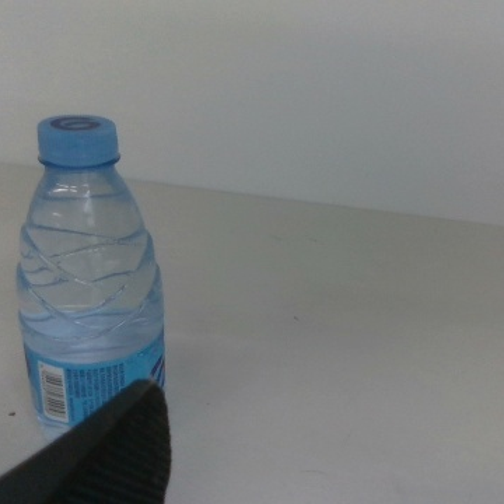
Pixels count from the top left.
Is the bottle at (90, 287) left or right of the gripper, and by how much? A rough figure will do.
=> 4 inches to the left
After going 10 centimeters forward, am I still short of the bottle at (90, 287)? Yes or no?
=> yes
